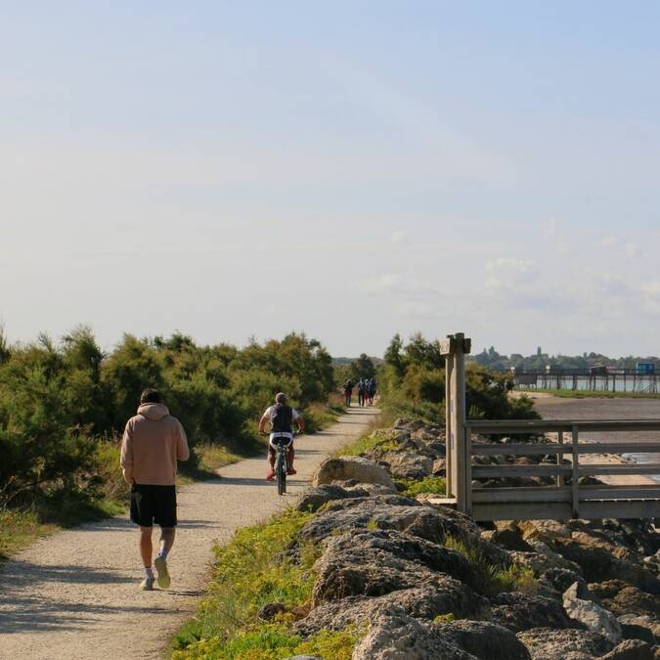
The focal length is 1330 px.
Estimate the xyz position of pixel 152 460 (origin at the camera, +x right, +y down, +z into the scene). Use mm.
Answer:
(-1722, 1259, 12844)

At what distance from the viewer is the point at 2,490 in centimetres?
1777

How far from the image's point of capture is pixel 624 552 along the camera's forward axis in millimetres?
19938

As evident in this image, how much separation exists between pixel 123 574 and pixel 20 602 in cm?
181

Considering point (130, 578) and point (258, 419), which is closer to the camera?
point (130, 578)

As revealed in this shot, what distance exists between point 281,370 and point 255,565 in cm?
5261

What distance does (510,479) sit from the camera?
2569 cm

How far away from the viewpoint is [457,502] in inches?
744

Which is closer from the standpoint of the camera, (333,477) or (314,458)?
(333,477)

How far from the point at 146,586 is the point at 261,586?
1848 millimetres

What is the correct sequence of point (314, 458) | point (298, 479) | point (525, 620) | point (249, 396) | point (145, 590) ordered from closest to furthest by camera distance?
point (525, 620)
point (145, 590)
point (298, 479)
point (314, 458)
point (249, 396)

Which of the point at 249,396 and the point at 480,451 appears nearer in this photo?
the point at 480,451

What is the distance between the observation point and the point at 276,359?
2616 inches

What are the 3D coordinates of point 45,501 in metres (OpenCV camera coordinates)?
(-3.99, 2.40, 18.62)

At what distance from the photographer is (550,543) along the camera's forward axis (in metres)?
19.0

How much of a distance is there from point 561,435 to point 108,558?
324 inches

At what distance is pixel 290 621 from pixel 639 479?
107 ft

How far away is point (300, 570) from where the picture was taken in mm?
11695

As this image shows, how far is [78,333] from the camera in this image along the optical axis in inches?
1051

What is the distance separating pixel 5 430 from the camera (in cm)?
1844

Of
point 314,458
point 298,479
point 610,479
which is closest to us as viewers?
point 298,479

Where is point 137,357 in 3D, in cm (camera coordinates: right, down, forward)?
(-421, 60, 2897)

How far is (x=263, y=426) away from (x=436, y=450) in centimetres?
903
